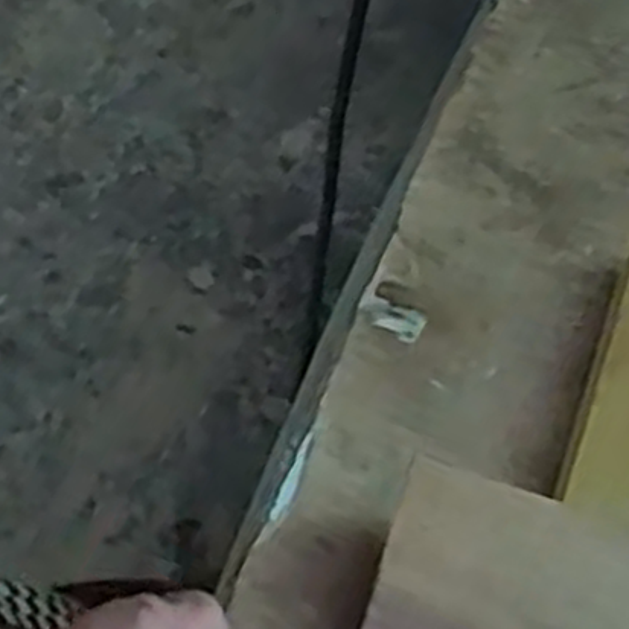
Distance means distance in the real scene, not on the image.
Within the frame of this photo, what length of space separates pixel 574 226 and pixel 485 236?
0.128ft

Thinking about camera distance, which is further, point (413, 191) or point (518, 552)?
point (413, 191)

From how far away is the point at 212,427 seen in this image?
1307 millimetres

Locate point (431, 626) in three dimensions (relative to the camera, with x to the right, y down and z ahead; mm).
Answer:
(35, 92, 344)

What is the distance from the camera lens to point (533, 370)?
46.3 cm

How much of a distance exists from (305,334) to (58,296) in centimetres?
30.1

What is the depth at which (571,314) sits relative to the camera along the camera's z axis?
0.476 m

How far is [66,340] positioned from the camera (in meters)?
1.334

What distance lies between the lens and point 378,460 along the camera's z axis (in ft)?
1.467

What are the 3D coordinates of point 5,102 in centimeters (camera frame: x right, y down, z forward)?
(-42.5, -29.1, 152.8)

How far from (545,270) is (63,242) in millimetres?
1007

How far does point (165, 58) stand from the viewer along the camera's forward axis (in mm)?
1545

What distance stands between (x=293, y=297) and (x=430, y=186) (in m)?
0.858

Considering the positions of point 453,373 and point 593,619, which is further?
point 453,373

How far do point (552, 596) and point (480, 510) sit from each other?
0.032 meters

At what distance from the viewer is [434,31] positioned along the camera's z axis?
1.421 meters

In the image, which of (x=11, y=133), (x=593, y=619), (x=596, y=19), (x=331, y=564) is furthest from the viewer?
(x=11, y=133)

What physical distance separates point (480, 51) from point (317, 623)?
0.283 metres

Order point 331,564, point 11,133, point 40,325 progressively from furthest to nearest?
1. point 11,133
2. point 40,325
3. point 331,564

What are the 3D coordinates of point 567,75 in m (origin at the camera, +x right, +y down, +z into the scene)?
(0.121, -0.114, 0.536)

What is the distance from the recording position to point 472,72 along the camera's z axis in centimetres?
54.0

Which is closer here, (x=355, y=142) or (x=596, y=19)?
(x=596, y=19)

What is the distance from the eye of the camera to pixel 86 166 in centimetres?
146.0
